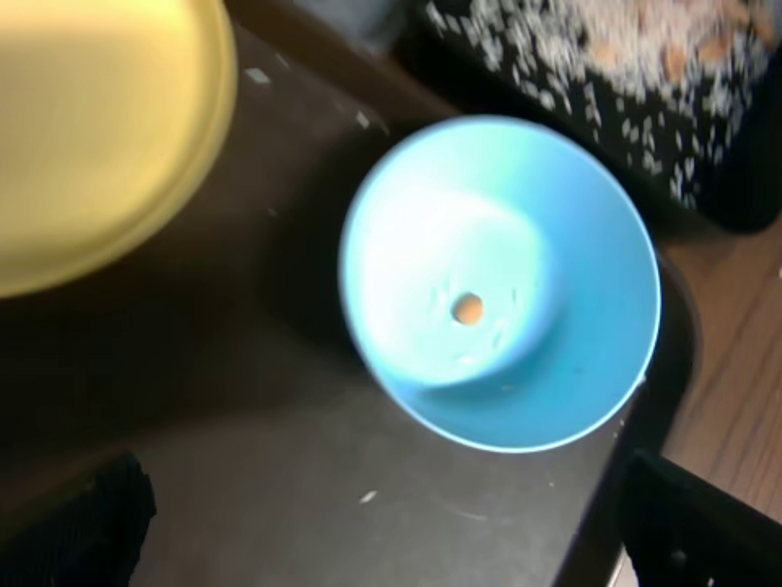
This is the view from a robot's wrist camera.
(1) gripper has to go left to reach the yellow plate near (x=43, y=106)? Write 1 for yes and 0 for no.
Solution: 1
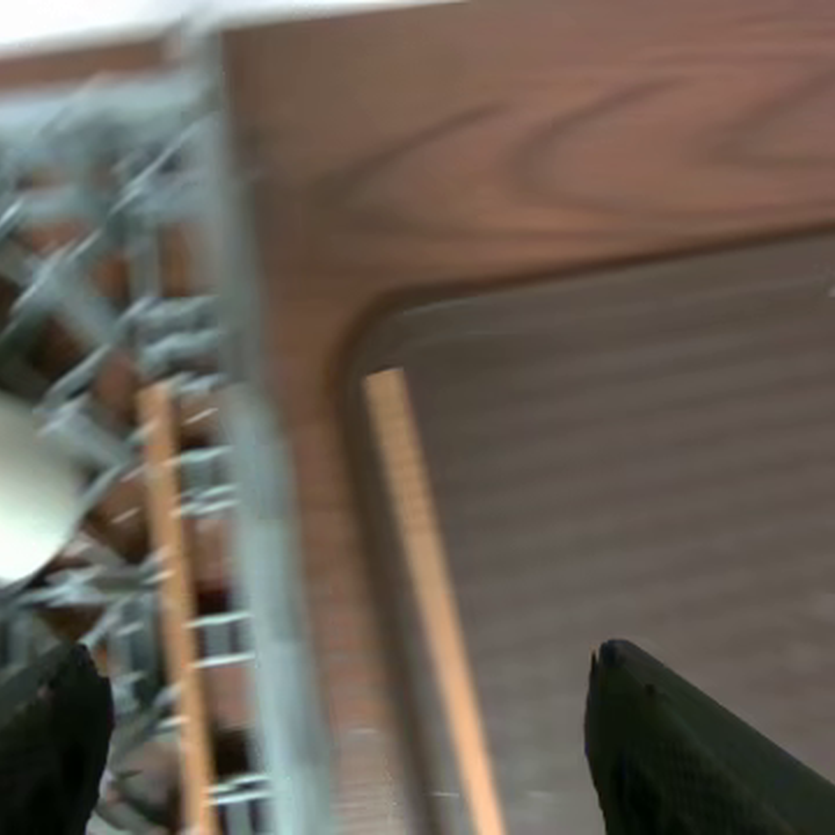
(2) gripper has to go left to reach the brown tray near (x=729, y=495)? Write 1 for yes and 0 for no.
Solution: 0
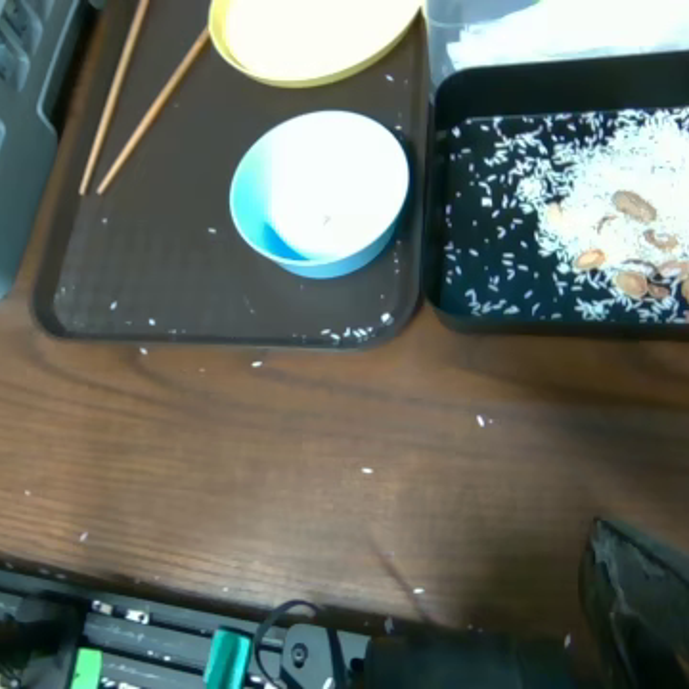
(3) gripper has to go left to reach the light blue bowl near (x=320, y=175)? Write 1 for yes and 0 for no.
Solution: 0
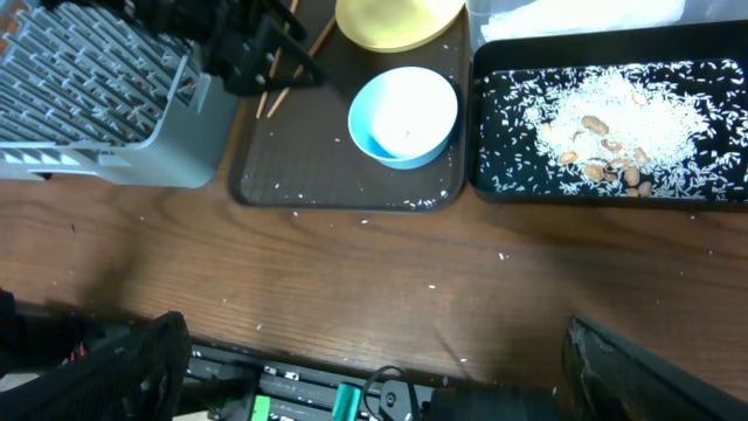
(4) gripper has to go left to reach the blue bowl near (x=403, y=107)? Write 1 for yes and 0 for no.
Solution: 0
